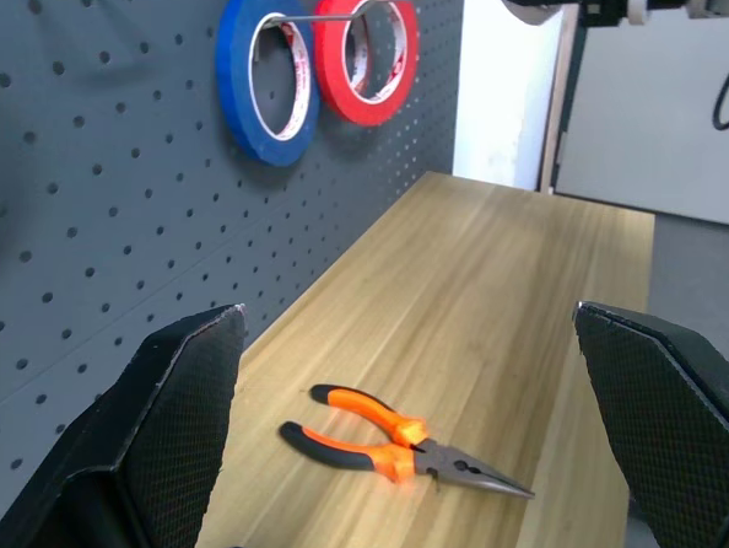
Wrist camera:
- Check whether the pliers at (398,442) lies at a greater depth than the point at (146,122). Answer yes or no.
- Yes.
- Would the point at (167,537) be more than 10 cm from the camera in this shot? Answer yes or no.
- No.
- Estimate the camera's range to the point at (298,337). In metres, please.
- 0.415 m.
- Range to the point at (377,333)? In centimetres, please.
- 41.8 cm.
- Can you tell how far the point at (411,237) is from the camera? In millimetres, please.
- 545 mm.
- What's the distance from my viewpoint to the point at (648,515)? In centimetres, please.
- 7.6 cm.
